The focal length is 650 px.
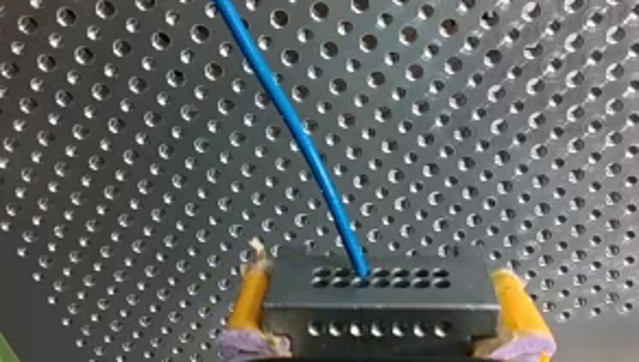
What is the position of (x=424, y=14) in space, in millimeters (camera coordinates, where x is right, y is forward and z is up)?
(51, 319, 82)

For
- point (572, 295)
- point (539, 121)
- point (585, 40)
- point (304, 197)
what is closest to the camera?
point (585, 40)

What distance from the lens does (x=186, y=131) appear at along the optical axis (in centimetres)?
36.0

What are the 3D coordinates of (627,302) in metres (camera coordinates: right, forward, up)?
(0.200, 0.413, -0.079)

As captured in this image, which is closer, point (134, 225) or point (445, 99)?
point (445, 99)

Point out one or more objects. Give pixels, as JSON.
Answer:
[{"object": "black connector", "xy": [378, 295]}, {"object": "blue cable", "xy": [278, 97]}]

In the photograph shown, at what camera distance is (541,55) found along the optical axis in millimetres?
324

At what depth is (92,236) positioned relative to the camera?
0.40 metres

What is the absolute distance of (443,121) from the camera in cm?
35.1

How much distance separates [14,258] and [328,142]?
0.21m

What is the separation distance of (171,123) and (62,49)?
62mm

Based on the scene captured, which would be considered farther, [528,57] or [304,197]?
[304,197]

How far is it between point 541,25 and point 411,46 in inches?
2.55

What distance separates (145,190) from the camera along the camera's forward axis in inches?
15.15

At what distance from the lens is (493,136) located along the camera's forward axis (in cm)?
35.1

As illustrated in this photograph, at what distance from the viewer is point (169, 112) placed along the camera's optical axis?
1.162 ft

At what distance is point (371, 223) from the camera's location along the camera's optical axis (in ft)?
1.27

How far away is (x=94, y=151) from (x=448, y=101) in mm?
193
